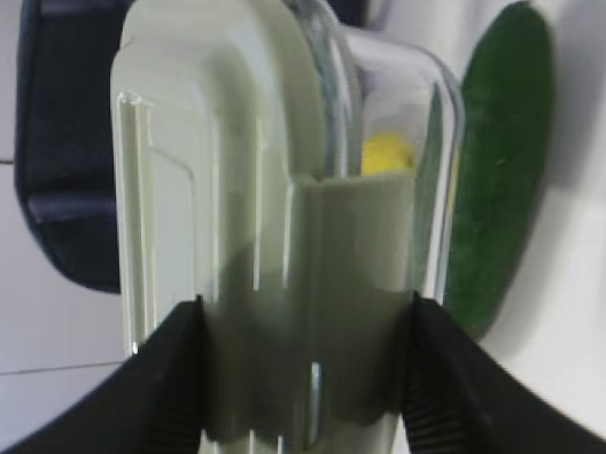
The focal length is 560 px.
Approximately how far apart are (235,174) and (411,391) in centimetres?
5.2

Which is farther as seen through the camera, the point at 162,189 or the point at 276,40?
the point at 162,189

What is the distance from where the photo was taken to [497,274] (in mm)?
225

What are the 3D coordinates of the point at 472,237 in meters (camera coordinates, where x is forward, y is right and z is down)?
(0.224, 0.067, 0.004)

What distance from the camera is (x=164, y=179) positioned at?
0.123 m

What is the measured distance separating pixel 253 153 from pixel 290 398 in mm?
41

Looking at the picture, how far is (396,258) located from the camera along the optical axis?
0.096 m

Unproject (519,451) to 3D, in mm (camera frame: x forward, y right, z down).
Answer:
(66, 25, 26)

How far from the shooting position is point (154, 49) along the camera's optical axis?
116 mm

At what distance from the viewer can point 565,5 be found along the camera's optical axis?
22.7 centimetres

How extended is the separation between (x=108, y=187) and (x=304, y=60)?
13.67 inches

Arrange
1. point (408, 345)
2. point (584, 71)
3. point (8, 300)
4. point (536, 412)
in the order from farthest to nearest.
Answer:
1. point (8, 300)
2. point (584, 71)
3. point (408, 345)
4. point (536, 412)

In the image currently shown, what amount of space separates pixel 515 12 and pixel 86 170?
29.1 cm

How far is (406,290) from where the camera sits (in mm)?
102

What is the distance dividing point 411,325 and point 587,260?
0.148 metres

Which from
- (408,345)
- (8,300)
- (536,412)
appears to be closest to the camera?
(536,412)

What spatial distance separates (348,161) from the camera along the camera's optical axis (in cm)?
8.7

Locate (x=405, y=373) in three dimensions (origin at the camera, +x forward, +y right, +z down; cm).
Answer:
(10.8, 2.0, 2.8)

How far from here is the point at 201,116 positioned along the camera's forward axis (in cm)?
9.3

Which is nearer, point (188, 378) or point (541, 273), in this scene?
point (188, 378)

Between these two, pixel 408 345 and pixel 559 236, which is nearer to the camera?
pixel 408 345

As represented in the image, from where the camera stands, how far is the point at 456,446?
0.262ft

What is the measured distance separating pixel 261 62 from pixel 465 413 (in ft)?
0.191
